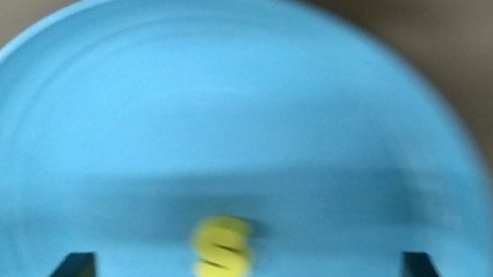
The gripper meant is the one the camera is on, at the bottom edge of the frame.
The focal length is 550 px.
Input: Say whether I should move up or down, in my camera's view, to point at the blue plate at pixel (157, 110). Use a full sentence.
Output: In the wrist camera image, pointing straight at the blue plate at pixel (157, 110) requires the gripper to move up.
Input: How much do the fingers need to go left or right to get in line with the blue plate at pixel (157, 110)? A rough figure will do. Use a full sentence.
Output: In the left-right direction, the blue plate at pixel (157, 110) is displaced from the claw by 35 mm left.
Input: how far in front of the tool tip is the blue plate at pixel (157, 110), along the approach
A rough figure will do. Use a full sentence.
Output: The approach depth from the fingertips to the blue plate at pixel (157, 110) is about 33 mm.
